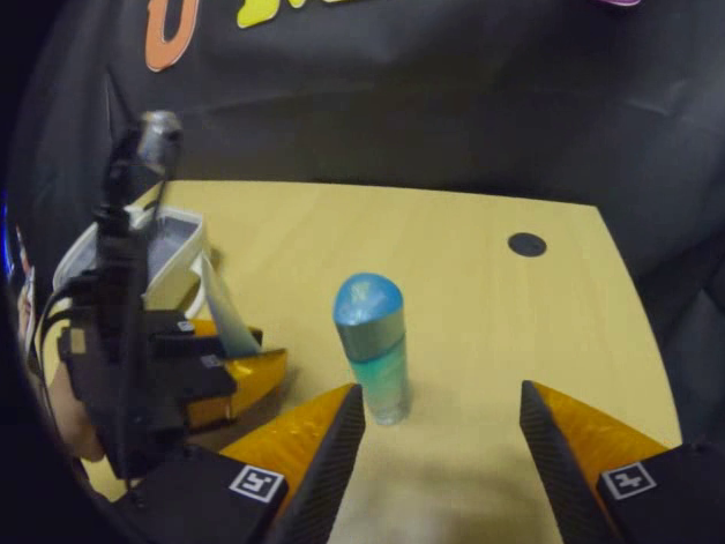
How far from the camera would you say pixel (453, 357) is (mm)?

About 357 mm.

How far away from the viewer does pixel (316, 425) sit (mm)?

Close to 117 mm.

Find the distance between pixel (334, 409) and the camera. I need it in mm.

Around 130 mm.

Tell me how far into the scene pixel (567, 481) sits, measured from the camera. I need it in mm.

75 mm.

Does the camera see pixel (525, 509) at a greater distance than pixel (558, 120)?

no

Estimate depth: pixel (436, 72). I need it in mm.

It's about 502 mm away.

